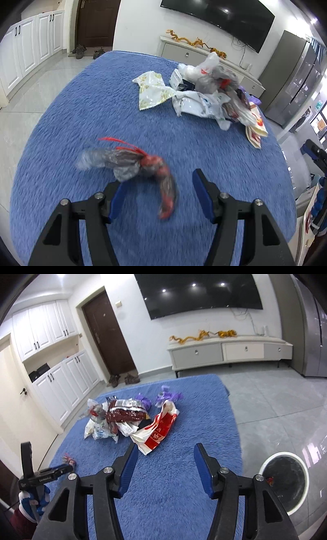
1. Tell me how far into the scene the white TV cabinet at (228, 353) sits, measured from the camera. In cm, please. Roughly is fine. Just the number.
124
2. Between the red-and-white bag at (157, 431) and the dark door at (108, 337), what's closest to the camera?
red-and-white bag
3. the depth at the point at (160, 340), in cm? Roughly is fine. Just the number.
151
